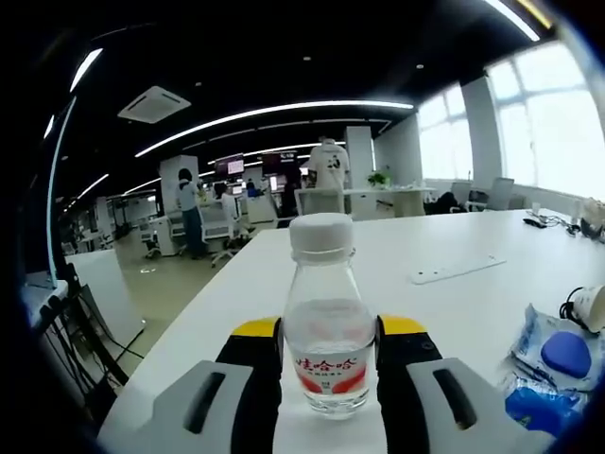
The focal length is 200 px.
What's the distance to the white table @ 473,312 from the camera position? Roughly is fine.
23 centimeters
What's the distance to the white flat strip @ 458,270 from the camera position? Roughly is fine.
36 centimeters
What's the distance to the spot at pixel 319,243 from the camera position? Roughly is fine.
9 centimeters
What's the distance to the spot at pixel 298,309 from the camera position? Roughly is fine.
10 centimeters
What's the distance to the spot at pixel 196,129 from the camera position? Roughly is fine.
333 centimeters
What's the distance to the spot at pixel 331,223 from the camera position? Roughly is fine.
9 centimeters
